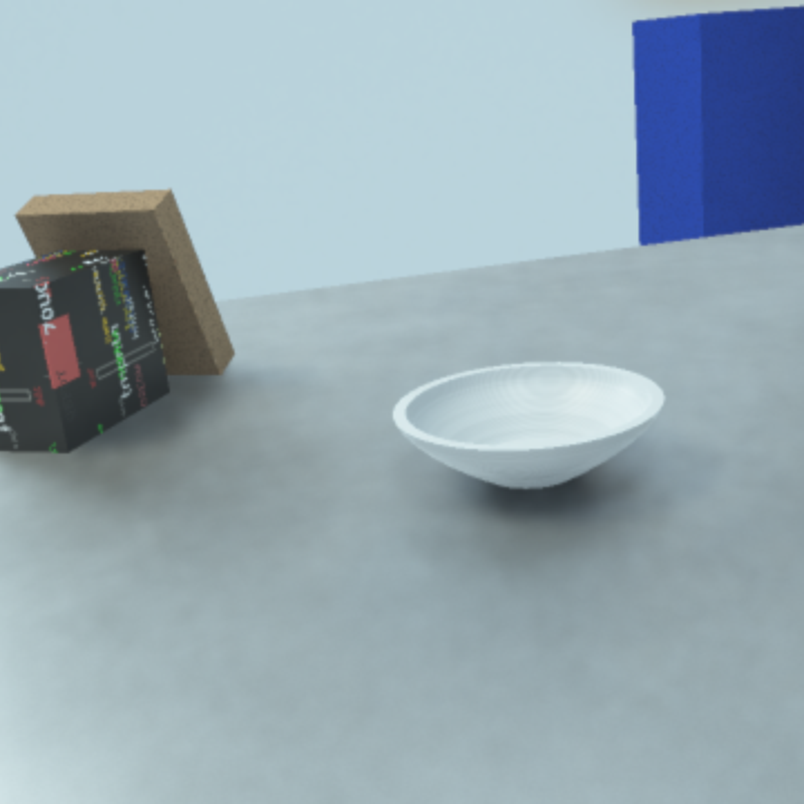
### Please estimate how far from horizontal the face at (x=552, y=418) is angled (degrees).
36 deg.

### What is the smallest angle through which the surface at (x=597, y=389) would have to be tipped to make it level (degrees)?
48 deg.

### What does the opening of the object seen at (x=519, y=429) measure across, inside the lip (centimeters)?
9.3 cm.

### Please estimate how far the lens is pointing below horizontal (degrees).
18 deg.

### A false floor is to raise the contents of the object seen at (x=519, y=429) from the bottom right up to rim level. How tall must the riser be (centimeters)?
2.3 cm.

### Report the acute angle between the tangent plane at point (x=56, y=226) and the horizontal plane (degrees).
70 deg.

